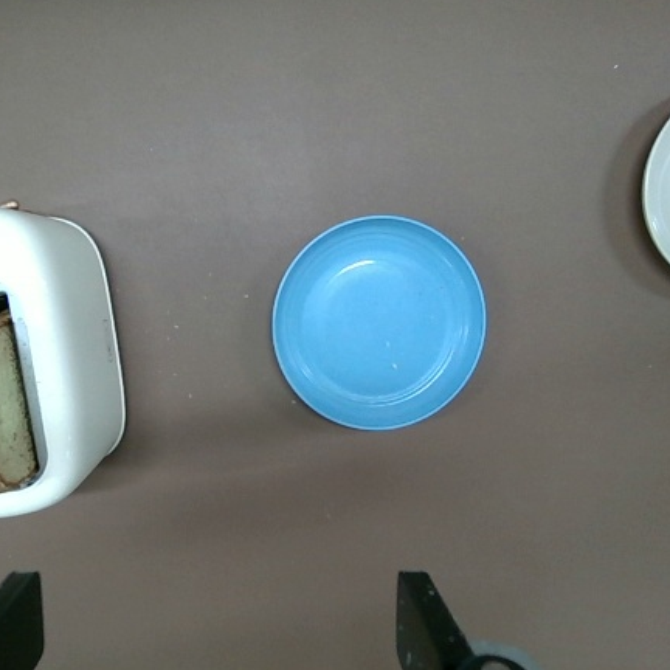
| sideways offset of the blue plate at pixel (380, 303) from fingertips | Right 4.9 in. |
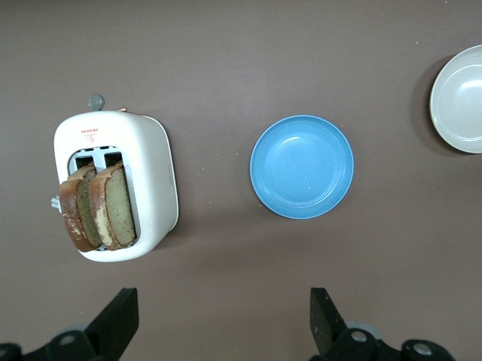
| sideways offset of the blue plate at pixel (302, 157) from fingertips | Right 4.9 in. |
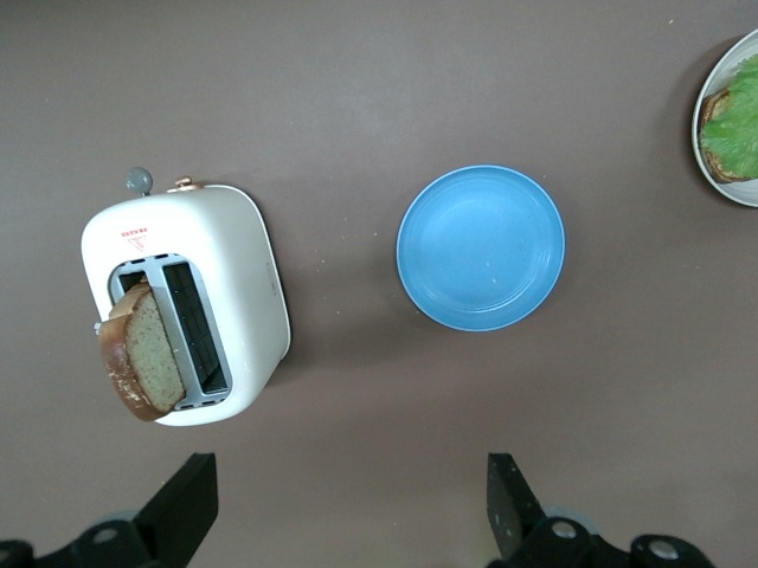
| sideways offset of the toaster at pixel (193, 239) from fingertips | Left 6.1 in. |
